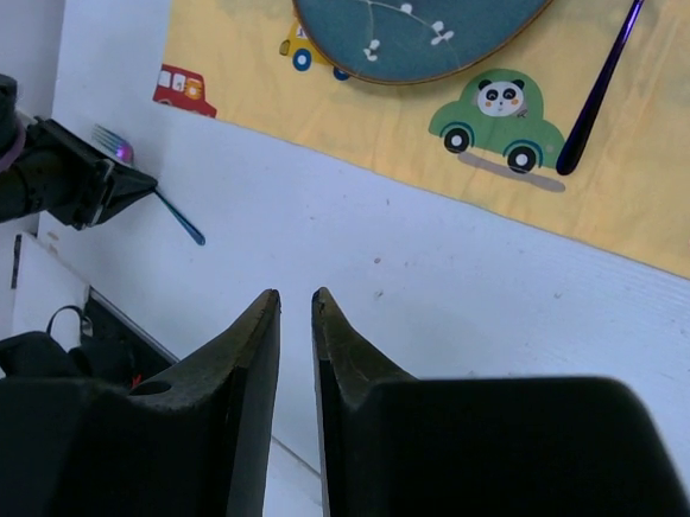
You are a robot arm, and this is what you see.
The glossy round teal ceramic plate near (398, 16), left or right of the fingertips, and how much? 6.8cm to the right
What depth would a depth sensor at the camera report for the glossy round teal ceramic plate? 33.2cm
